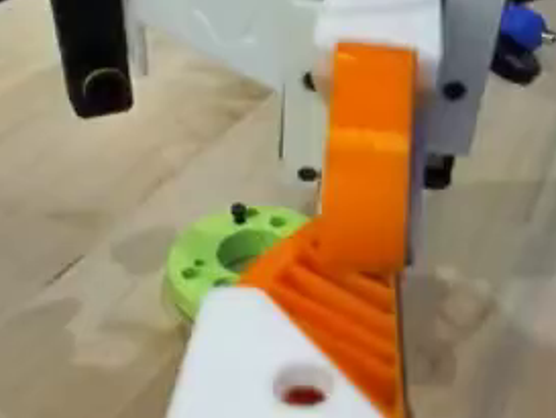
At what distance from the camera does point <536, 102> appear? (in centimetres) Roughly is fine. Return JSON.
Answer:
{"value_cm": 57}
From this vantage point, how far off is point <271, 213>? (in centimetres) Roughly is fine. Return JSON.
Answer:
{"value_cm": 44}
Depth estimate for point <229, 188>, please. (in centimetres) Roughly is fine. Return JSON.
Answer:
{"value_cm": 50}
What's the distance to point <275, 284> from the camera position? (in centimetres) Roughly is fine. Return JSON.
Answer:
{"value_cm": 18}
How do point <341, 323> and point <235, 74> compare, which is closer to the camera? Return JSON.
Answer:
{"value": "point <341, 323>"}
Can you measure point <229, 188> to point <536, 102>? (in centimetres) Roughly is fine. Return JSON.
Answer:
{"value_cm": 26}
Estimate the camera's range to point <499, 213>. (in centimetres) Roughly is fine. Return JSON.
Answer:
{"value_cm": 46}
